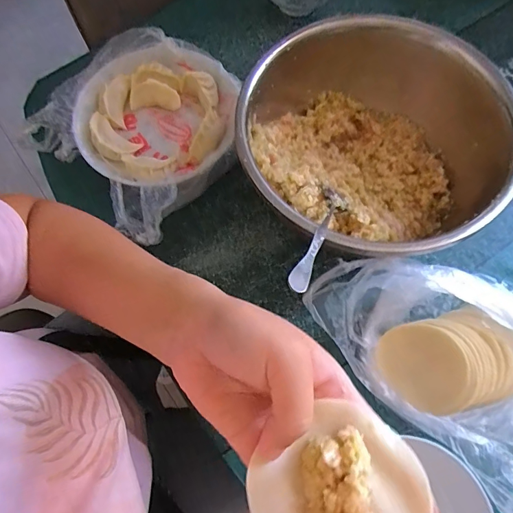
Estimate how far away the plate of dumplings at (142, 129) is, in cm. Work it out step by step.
Edges: (239, 82), (113, 215)
Actual size: about 21.3 cm
Size in the image = sqrt((239 - 113)^2 + (215 - 82)^2) = 183 px
Focal length: about 390 px
Depth = focal length * actual size / size in the image = 390 * 21.3 / 183 = 45.4 cm
